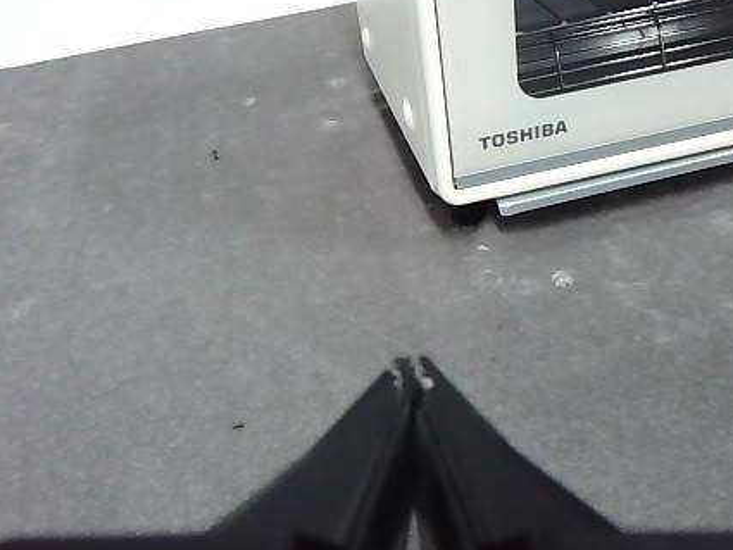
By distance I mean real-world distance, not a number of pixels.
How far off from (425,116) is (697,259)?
0.14 meters

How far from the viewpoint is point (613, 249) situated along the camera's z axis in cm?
35.5

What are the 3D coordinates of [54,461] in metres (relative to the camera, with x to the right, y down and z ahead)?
(-0.115, 0.069, 0.305)

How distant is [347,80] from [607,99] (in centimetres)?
26.8

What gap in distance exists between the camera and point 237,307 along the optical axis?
0.36m

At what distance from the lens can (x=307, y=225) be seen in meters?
0.41

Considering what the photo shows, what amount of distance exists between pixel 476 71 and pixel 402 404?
24.2 cm

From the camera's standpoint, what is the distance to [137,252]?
0.42m

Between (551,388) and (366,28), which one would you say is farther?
(366,28)

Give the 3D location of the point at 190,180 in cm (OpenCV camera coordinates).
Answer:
(-10.6, -5.8, 47.7)

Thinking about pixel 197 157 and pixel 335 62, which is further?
pixel 335 62

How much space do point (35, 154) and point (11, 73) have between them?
0.20 metres

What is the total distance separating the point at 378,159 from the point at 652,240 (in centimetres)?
17.3

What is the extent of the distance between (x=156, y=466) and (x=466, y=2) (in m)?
0.21

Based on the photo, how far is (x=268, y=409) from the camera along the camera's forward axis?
12.12 inches

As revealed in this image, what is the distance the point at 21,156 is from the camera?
0.54m

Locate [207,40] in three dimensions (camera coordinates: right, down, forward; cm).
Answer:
(-14.1, -20.9, 69.4)

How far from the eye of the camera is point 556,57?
0.33 metres

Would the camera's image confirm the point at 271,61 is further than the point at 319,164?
Yes

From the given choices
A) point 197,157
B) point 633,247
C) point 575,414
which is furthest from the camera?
point 197,157

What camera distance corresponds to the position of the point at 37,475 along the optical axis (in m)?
0.30

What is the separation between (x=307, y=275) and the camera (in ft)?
1.24

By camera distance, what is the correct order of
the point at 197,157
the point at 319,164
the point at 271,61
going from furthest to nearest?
the point at 271,61, the point at 197,157, the point at 319,164
